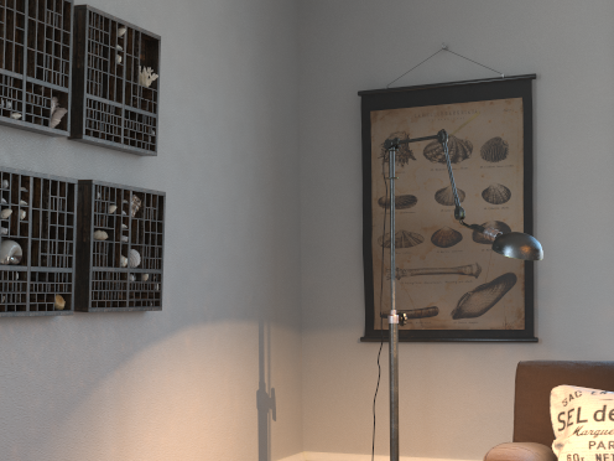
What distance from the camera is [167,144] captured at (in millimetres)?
4015

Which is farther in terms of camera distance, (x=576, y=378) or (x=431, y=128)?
(x=431, y=128)

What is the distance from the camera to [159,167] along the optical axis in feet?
13.0

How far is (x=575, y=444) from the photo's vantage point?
151 inches

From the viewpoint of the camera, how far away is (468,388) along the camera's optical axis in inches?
191

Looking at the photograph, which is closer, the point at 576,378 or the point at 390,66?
the point at 576,378

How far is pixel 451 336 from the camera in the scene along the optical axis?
4851 millimetres

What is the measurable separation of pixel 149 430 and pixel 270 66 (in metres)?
1.85

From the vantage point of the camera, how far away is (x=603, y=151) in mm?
4699

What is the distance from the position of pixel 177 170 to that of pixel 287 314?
1.17 metres

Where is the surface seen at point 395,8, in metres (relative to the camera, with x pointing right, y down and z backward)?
(0.39, -0.99, -5.07)

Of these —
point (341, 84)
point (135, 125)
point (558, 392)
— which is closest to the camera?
point (135, 125)

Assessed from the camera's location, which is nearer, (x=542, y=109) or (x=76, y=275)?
(x=76, y=275)

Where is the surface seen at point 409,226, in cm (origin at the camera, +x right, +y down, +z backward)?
(45, -2, -495)

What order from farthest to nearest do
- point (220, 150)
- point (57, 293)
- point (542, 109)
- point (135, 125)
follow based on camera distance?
point (542, 109) > point (220, 150) > point (135, 125) > point (57, 293)

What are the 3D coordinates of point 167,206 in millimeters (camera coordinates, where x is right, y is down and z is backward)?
(-508, -88, -3998)

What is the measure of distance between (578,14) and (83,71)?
2.31 metres

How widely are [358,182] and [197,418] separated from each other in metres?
1.48

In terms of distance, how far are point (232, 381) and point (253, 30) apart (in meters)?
1.50

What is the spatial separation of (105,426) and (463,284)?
1.91 meters

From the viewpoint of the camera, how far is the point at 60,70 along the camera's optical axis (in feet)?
10.8

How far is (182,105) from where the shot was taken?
13.6ft

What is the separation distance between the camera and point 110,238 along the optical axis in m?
3.52
